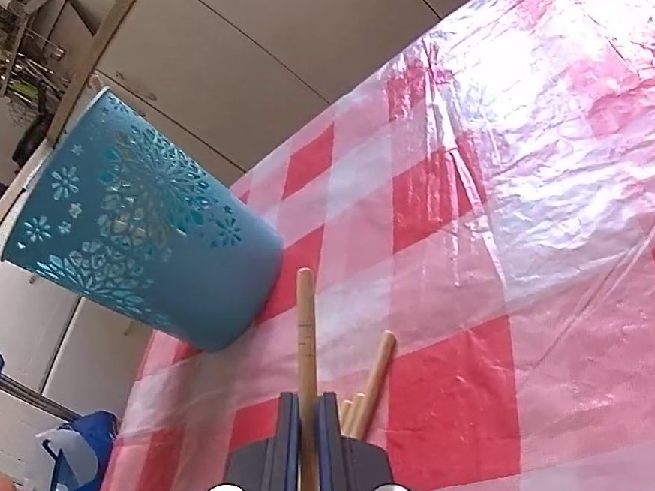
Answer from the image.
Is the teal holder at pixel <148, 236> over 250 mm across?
no
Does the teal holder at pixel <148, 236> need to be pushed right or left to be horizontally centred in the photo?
right
